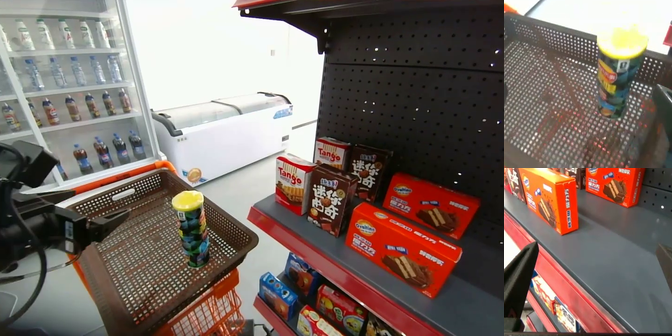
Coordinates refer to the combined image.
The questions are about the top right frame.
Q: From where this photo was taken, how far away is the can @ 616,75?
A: roughly 291 millimetres
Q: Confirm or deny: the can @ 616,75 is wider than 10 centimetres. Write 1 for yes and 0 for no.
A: 0
